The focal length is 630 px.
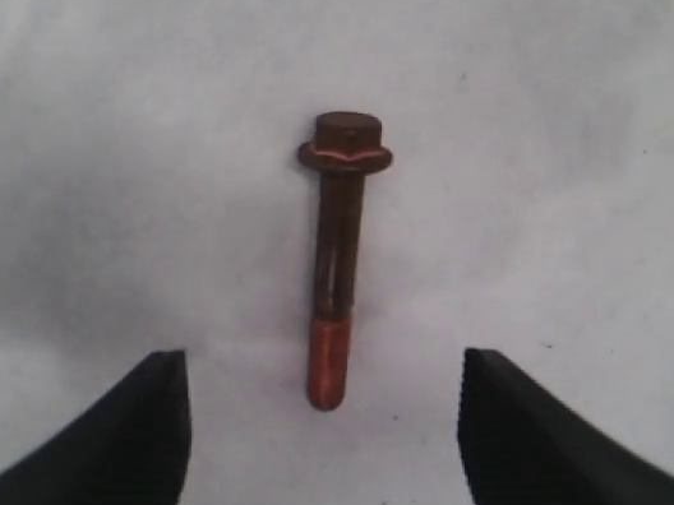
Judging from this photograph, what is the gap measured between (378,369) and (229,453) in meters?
0.045

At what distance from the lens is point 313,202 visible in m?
0.150

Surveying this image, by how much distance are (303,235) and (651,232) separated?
11.6 centimetres

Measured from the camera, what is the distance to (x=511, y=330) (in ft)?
0.624

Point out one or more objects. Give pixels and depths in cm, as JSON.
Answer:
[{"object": "bolt", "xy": [340, 259], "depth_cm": 15.1}]

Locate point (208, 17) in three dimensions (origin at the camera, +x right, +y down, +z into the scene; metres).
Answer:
(-0.026, -0.048, 0.127)

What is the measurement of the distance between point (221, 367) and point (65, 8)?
0.284 ft

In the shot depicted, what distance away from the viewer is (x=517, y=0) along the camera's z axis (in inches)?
6.08

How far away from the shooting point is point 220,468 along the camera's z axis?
16.4 cm

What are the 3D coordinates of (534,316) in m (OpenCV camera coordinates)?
(0.059, 0.019, 0.192)

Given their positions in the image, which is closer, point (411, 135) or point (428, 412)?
point (411, 135)

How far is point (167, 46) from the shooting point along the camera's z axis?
0.126 metres

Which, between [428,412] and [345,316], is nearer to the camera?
[345,316]

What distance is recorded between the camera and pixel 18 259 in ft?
0.418

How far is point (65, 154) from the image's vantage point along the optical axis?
0.125 m

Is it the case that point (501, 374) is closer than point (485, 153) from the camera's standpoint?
Yes

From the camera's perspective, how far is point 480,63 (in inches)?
6.15

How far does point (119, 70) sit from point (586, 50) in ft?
0.389
